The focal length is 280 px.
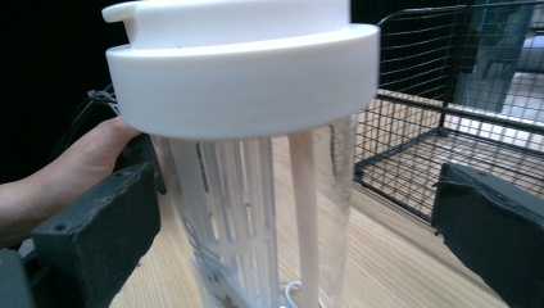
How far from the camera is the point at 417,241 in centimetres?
22.3

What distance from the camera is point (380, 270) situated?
7.93 inches

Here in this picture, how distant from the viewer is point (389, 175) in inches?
12.23

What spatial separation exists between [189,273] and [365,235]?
0.145 meters

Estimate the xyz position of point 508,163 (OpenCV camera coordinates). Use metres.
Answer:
(0.267, 0.011, 0.311)

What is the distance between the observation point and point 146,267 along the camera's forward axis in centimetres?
22.2

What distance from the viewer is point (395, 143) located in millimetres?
381

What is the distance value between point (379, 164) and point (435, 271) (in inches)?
6.03

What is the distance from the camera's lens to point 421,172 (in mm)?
311

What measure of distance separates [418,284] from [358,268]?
4.0cm

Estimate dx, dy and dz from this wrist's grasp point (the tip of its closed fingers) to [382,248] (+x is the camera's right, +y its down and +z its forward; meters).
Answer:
(0.079, 0.068, 0.107)

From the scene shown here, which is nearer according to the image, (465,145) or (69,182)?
(69,182)

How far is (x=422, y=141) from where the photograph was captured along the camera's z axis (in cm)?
37.9

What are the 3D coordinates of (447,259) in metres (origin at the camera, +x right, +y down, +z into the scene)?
(0.130, 0.079, 0.205)

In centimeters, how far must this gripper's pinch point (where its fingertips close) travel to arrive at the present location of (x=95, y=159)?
18.8

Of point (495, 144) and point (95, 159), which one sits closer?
point (95, 159)

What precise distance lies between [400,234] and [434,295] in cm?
5.7

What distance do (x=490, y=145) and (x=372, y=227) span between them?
235 mm

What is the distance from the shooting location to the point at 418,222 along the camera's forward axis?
0.793 ft

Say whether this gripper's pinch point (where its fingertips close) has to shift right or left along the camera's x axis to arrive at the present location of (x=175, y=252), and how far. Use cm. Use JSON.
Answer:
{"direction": "left", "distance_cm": 9.0}

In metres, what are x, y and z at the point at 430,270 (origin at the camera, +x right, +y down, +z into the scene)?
(0.114, 0.083, 0.198)

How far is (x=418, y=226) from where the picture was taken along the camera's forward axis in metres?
0.239

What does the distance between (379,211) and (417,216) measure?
0.032 m
